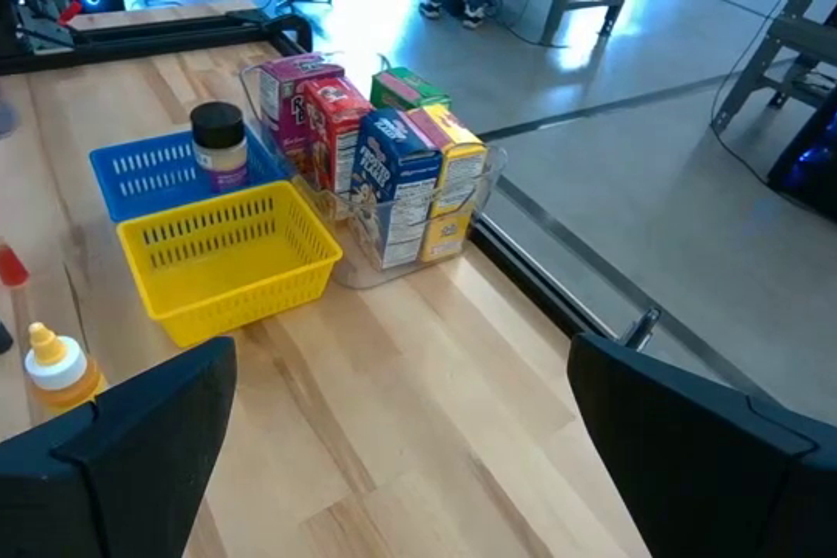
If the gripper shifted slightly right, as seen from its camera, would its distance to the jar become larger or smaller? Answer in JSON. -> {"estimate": "larger"}
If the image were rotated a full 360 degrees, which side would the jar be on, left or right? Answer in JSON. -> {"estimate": "left"}
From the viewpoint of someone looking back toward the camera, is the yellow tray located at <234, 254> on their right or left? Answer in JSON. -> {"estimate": "right"}
